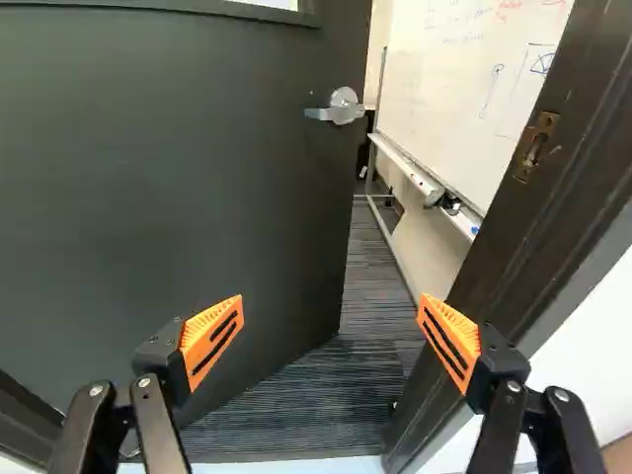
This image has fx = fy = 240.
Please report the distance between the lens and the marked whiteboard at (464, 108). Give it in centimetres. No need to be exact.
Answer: 85 cm.
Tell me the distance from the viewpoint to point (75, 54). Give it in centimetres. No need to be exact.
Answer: 32 cm.
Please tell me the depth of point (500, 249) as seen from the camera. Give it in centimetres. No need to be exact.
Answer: 29 cm.
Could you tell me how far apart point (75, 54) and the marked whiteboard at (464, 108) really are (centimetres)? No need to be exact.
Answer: 104 cm.
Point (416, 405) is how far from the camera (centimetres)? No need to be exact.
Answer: 54 cm.
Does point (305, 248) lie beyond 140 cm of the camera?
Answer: No.
